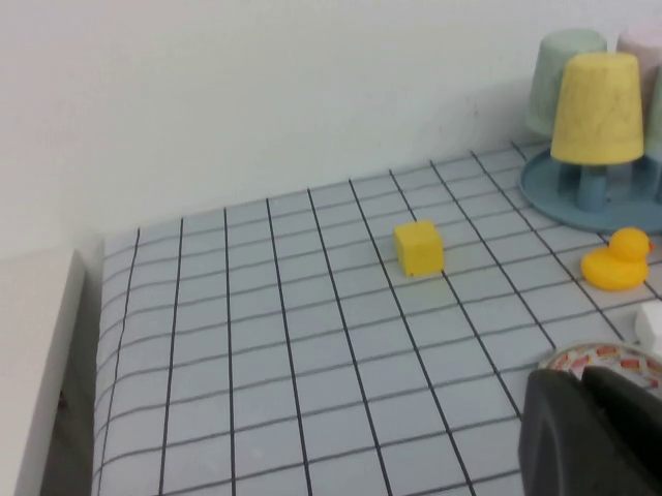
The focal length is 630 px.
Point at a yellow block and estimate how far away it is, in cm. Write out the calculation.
Position in the image: (419, 247)
Endpoints: (414, 223), (424, 274)
Apparent size = √((424 - 414)² + (274 - 223)²) = 52 px
True size ≈ 4.6 cm
Depth = focal length × true size / apparent size = 630 × 4.6 / 52 = 55.7 cm
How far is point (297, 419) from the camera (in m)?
0.440
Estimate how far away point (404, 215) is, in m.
0.639
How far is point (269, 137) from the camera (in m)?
0.667
